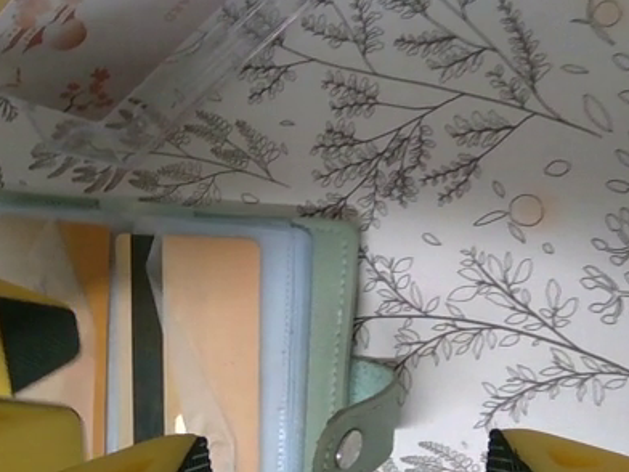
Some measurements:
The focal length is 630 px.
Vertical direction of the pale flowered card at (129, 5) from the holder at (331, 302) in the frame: up
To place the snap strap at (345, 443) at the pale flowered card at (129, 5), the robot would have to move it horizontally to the left in the image.
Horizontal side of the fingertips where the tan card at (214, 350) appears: left
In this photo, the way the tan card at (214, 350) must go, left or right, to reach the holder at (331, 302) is right.
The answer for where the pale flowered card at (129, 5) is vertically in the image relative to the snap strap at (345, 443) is up.
